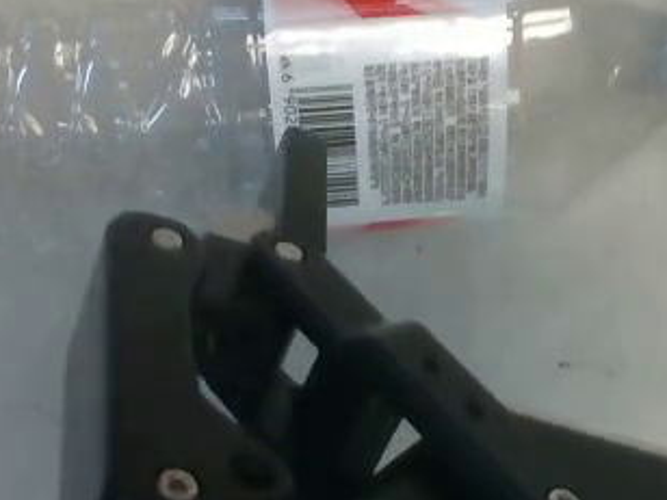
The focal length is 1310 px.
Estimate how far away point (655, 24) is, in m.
0.288
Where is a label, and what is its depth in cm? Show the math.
Pixel: (388, 72)
Endpoints: (269, 77), (509, 59)
Size in the image = sqrt((509 - 269)**2 + (77 - 59)**2) = 241 px
Actual size ~ 4.8 cm
Distance from the camera = focal length * actual size / size in the image = 1310 * 4.8 / 241 = 26.1 cm
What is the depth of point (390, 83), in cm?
26.6
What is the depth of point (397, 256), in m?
0.361
